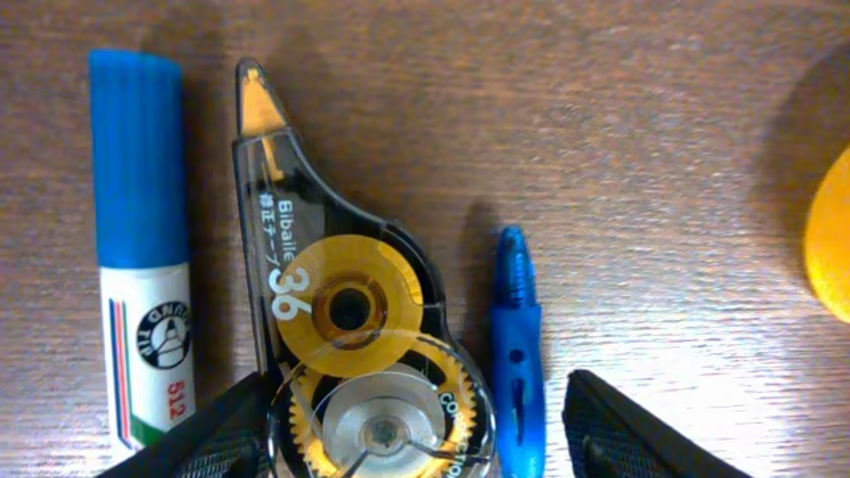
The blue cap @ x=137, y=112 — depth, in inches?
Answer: About 3.0 inches
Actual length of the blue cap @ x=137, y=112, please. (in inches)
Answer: About 1.5 inches
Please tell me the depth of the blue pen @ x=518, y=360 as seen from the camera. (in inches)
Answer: About 3.8 inches
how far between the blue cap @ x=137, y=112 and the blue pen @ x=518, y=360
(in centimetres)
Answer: About 9.0 centimetres
